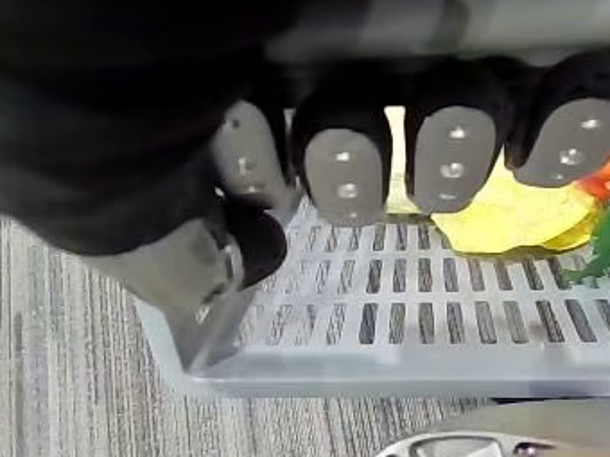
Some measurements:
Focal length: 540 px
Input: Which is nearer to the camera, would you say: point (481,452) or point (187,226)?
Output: point (187,226)
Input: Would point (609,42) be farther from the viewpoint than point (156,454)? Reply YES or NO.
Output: NO
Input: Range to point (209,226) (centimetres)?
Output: 9
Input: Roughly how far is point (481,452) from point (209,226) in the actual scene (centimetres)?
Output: 17
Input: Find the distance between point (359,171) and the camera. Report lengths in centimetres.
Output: 9
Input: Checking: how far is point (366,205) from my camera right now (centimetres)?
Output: 10
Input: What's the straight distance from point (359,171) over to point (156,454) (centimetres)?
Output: 65
